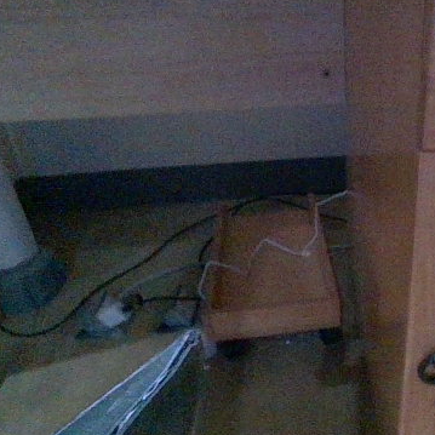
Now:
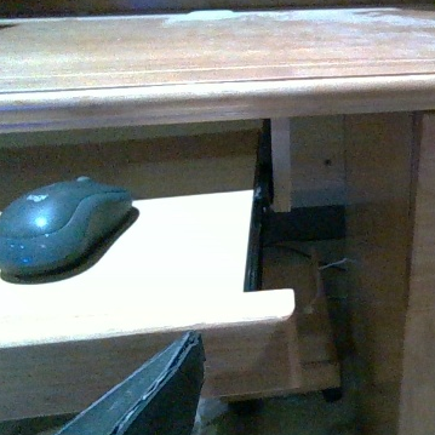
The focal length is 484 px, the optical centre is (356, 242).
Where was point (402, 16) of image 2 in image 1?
hidden
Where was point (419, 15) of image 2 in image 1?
hidden
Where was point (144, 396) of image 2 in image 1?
on the gripper
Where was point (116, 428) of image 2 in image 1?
on the gripper
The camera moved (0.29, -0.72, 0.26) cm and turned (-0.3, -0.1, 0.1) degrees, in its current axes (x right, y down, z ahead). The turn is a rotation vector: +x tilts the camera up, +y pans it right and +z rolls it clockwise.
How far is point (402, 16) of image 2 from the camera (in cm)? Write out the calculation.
Same point in image 1: hidden, so can't triangulate
Depth by eye: about 66.1 cm
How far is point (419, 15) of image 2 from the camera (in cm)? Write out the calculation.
Same point in image 1: hidden, so can't triangulate
Depth by eye: about 67.2 cm
